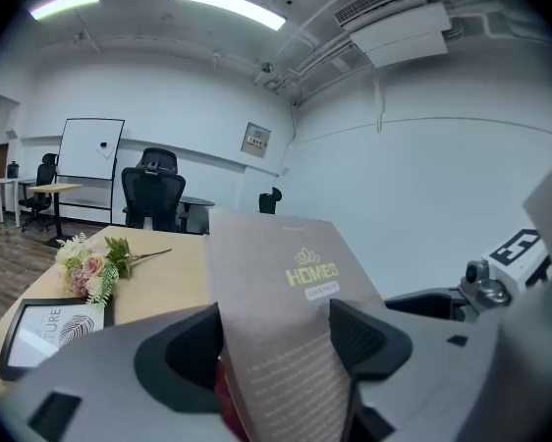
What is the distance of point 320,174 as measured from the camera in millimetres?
1952

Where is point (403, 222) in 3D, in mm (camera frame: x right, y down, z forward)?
(1075, -2, 1023)

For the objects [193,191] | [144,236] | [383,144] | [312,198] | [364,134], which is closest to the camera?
[144,236]

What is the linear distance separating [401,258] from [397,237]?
0.614 ft

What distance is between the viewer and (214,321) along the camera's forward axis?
0.065 meters

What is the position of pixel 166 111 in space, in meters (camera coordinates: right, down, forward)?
(-1.641, -1.678, 1.660)

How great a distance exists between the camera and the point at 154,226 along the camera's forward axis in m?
1.003

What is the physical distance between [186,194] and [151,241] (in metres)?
2.117

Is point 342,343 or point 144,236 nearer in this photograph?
point 342,343

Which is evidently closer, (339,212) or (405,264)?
(405,264)

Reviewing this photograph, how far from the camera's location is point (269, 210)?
2.026m

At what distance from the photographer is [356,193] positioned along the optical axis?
4.807 ft

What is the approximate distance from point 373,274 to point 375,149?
125.7 cm

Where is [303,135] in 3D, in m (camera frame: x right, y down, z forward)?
(0.485, -1.517, 2.393)

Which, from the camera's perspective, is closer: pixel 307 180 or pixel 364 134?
pixel 364 134

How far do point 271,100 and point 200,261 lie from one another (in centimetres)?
304.8

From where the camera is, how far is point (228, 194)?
253.3 centimetres

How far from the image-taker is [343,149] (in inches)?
65.29

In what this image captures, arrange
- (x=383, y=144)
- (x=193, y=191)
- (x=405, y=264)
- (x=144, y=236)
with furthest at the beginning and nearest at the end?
1. (x=193, y=191)
2. (x=383, y=144)
3. (x=405, y=264)
4. (x=144, y=236)

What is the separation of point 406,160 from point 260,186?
2226 millimetres

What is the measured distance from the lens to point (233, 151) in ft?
7.579

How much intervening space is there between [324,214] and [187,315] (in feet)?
6.157

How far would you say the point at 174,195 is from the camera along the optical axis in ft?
3.402
